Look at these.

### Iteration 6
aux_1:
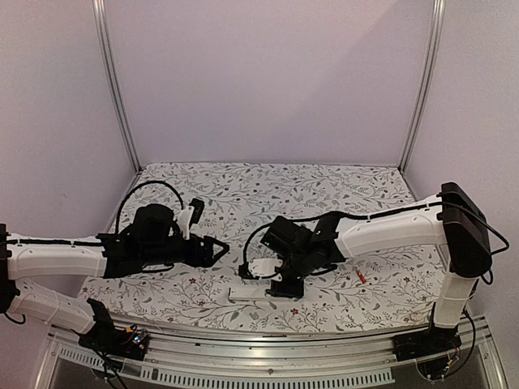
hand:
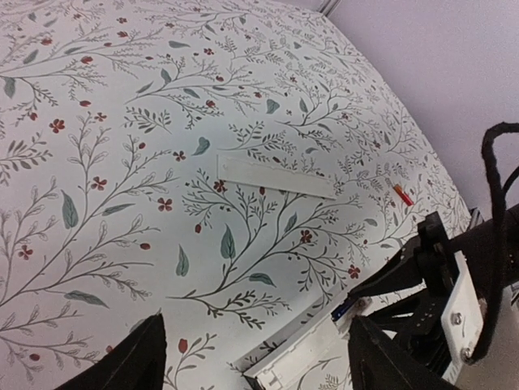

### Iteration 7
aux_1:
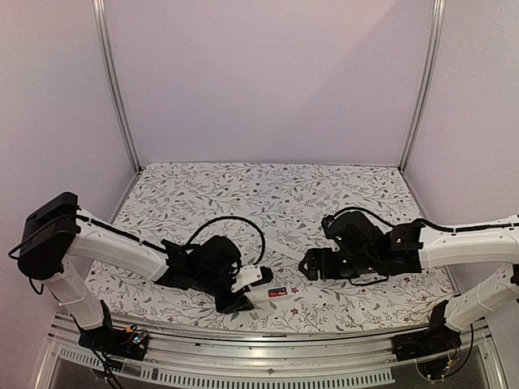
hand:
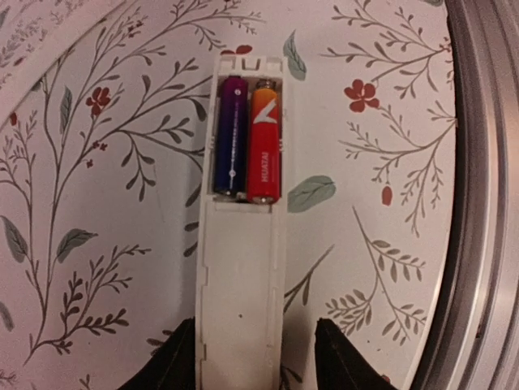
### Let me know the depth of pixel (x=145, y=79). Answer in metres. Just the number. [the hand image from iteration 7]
0.122

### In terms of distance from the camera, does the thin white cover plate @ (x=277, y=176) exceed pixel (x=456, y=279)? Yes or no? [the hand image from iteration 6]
Yes.

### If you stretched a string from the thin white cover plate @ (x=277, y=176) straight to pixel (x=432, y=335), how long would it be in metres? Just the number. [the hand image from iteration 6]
0.226

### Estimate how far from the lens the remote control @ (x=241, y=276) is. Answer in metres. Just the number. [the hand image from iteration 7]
0.085

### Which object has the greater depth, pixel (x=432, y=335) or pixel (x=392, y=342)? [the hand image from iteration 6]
pixel (x=432, y=335)

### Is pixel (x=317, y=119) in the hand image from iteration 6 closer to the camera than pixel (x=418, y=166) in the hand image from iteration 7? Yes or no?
No.

